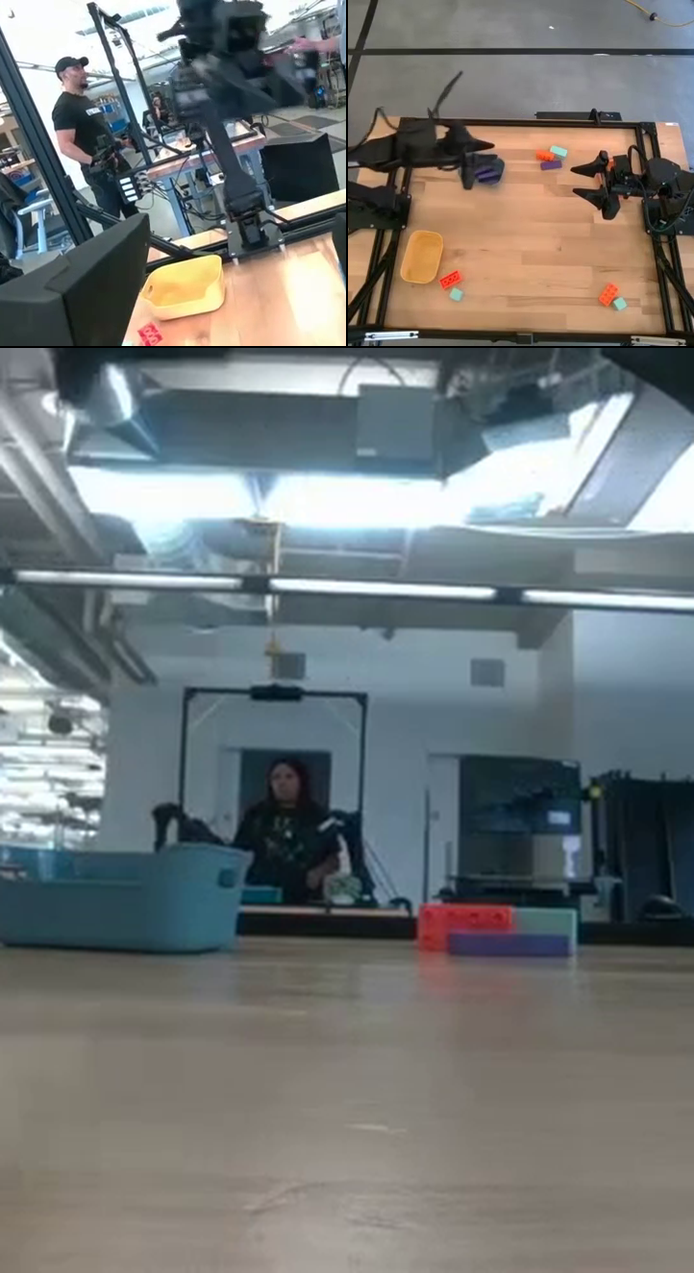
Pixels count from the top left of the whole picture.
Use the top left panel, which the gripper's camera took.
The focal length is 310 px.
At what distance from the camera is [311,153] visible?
2.394 m

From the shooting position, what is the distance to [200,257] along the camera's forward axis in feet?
2.246

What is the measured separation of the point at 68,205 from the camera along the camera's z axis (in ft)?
2.275

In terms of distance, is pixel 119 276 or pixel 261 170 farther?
pixel 261 170

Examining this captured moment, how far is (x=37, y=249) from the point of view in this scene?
2.514 metres

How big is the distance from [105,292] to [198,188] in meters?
2.368

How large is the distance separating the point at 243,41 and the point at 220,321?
1.449 ft

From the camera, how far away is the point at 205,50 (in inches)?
15.75

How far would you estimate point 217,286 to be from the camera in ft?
1.798

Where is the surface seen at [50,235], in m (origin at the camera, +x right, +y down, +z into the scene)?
(-0.930, 0.486, 2.558)

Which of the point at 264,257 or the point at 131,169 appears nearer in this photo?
the point at 264,257

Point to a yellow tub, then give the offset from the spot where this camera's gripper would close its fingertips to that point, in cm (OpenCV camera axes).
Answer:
(186,283), offset (0.2, 20.6, 52.8)

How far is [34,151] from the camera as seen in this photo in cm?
67.2

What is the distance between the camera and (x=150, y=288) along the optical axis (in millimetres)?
624

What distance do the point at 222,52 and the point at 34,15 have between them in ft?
15.875

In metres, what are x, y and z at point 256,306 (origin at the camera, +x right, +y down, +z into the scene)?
(0.145, 0.231, 0.524)

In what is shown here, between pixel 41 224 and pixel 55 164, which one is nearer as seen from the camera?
pixel 55 164

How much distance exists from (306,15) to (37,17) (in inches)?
149.84
